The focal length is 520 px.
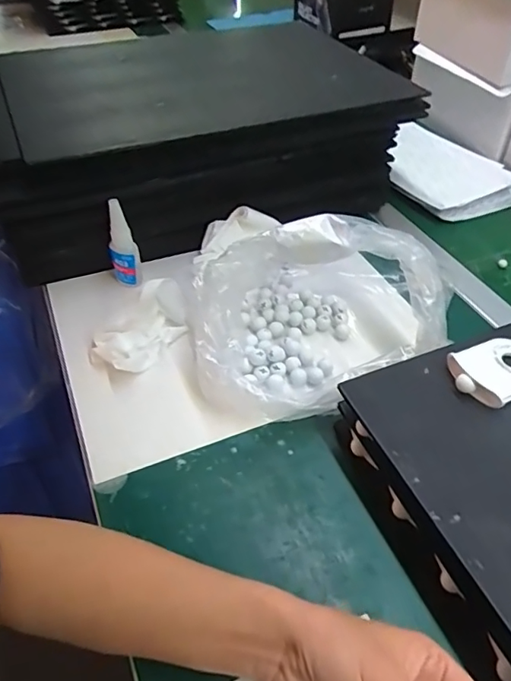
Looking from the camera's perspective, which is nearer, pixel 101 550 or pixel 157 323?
pixel 101 550

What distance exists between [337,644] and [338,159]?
0.56 metres

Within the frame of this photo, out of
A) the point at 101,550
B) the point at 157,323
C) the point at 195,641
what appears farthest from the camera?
the point at 157,323

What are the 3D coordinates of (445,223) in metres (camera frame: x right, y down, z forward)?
(0.265, -0.163, 0.721)

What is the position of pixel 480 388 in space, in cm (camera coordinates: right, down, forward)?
(18.2, 3.9, 41.6)

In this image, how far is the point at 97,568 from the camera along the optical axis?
32.6 cm

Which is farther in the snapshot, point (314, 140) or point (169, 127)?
point (314, 140)

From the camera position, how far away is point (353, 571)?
384 mm

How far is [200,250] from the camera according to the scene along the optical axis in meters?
0.64

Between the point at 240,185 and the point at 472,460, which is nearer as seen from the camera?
the point at 472,460

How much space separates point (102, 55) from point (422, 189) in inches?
18.88

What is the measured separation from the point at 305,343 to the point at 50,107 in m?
0.39

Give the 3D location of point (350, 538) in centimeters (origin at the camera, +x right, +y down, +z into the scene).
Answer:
(7.4, 15.4, 40.1)

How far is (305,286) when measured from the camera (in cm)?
61.8

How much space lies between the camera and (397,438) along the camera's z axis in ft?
1.31

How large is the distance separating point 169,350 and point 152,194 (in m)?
0.17

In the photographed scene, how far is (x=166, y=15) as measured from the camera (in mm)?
1398

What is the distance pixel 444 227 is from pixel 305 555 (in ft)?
1.67

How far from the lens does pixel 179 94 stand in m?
0.66

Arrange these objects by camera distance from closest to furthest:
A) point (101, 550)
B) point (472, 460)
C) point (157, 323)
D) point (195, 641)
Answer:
point (195, 641) < point (101, 550) < point (472, 460) < point (157, 323)

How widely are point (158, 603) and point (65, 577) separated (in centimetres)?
6.2

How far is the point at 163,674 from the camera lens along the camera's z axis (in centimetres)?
33.3

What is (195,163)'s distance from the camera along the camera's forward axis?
0.56 m
